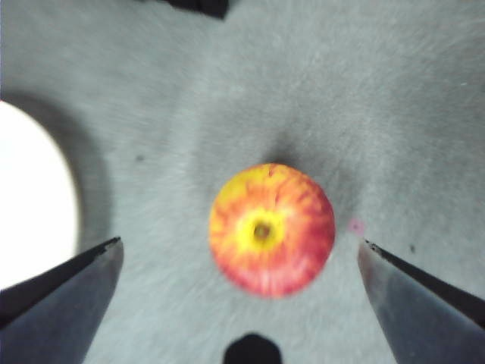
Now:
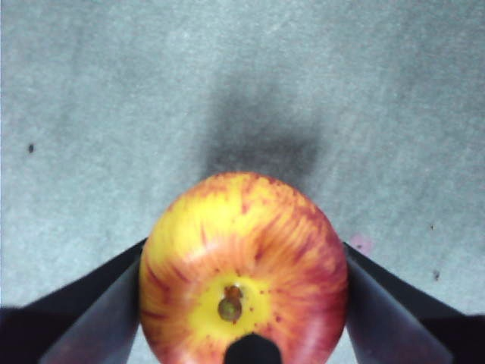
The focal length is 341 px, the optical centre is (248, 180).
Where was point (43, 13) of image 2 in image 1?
[154, 76]
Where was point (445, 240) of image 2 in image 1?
[417, 222]
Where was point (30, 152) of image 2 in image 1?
[139, 160]
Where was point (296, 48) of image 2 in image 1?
[311, 96]
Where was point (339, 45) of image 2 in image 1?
[338, 94]
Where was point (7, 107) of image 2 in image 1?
[127, 132]
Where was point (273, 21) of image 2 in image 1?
[296, 80]
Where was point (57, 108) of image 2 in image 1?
[158, 133]
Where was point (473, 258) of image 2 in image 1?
[439, 236]
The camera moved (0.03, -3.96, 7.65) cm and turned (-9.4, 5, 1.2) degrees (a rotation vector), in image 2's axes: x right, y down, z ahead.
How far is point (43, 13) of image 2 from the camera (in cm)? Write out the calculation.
Match in image 1: (154, 76)
Lens distortion: small
Corrected for the turn = (154, 76) rotated by (9.4, -5, -1.2) degrees = (110, 9)
Parallax in x = 110 - 43 = 67 px
Pixels from centre = 110 - 248 = -138 px
Depth = (focal length * move right - pixels from centre * move ahead) / parallax = (341 * 0.03 - (-138) * 7.65) / 67 = (10.23 - (-1055.7)) / 67 = 1065.93 / 67 = 15.9 cm
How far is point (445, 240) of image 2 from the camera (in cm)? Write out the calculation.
Match in image 1: (417, 222)
Lens distortion: small
Corrected for the turn = (417, 222) rotated by (9.4, -5, -1.2) degrees = (381, 162)
Parallax in y = 162 - 240 = -78 px
Pixels from centre = 162 - 180 = -18 px
Depth = (focal length * move down - pixels from centre * move ahead) / parallax = (341 * (-3.96) - (-18) * 7.65) / (-78) = (-1350.36 - (-137.7)) / (-78) = -1212.66 / (-78) = 15.5 cm
